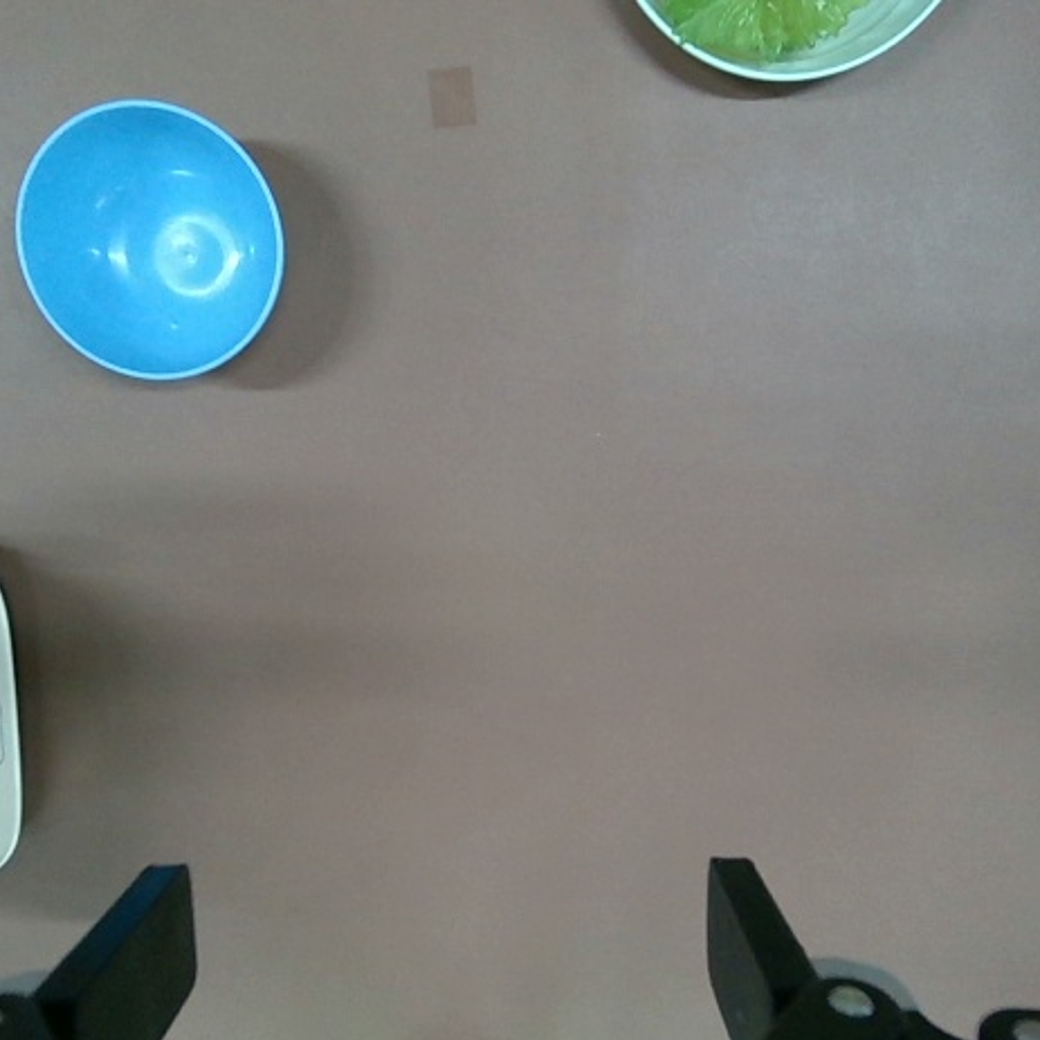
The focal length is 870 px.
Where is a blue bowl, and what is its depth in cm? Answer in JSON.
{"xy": [147, 225], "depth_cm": 46.8}
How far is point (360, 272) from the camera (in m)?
0.488
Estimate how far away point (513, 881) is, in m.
0.576
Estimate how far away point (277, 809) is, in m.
0.564
